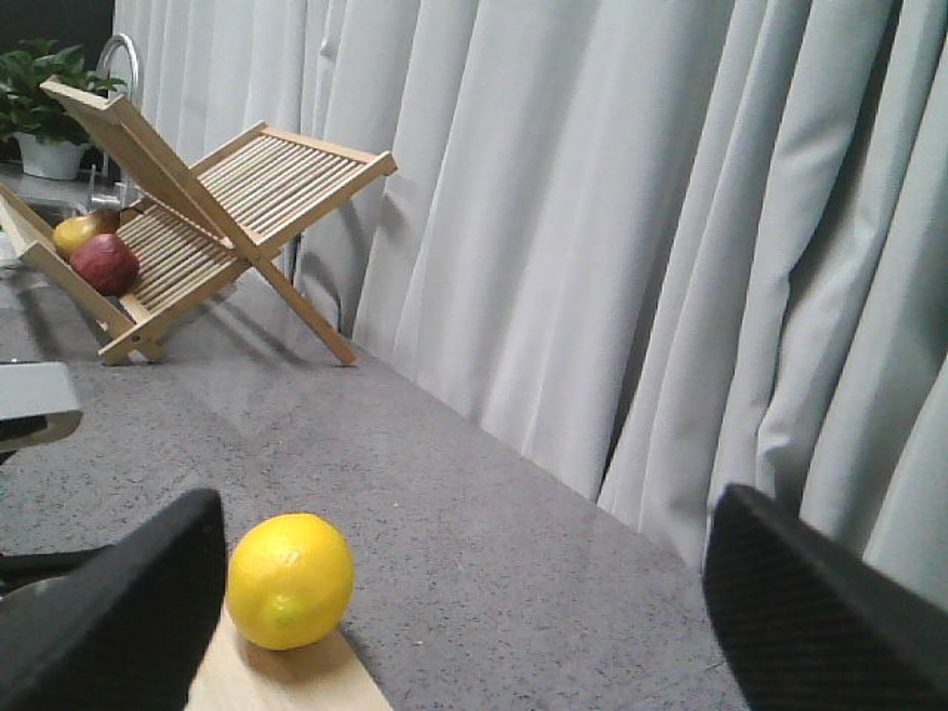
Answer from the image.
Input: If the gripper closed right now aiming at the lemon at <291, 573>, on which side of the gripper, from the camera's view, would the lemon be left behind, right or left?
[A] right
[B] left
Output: [B]
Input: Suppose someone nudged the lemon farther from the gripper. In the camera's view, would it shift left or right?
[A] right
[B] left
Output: [B]
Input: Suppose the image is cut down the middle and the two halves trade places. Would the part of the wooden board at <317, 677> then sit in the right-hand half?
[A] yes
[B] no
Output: [A]
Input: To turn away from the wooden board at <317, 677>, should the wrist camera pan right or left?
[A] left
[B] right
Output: [B]
